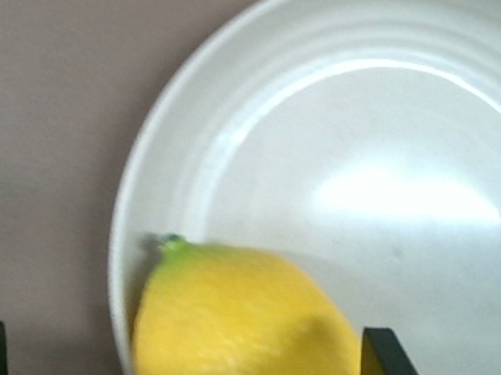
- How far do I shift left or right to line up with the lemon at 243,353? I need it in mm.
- 16mm right
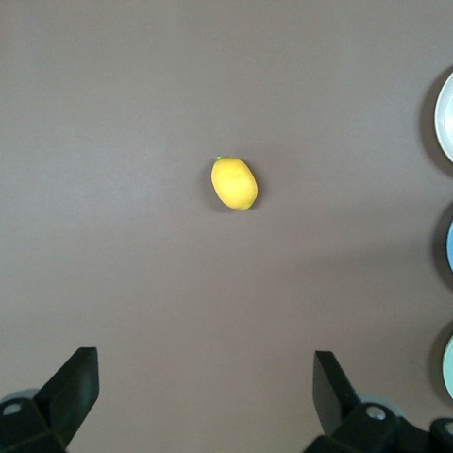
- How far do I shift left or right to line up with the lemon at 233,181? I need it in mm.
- 16mm right
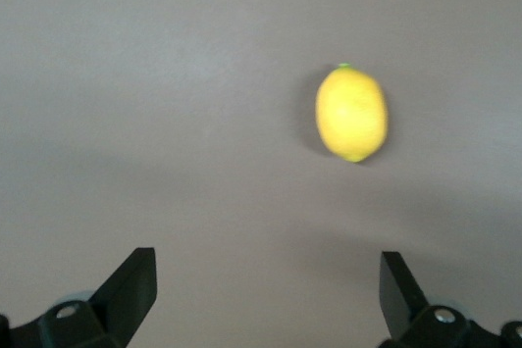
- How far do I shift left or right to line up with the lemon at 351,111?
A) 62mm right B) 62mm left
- A)
